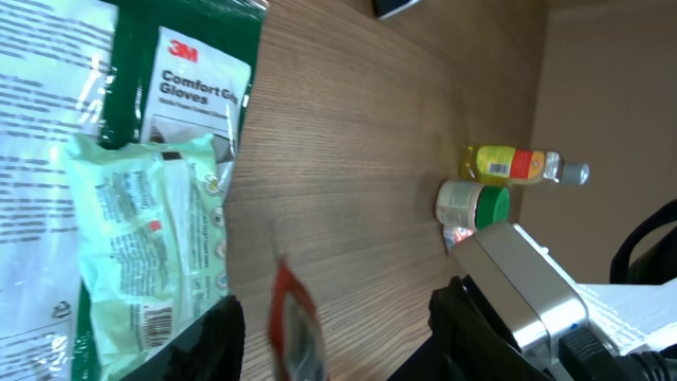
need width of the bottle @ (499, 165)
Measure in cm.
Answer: 4.8 cm
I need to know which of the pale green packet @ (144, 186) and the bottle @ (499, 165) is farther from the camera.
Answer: The bottle
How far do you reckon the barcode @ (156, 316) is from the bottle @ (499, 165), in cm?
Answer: 47.2 cm
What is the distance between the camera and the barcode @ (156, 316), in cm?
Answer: 17.7 cm
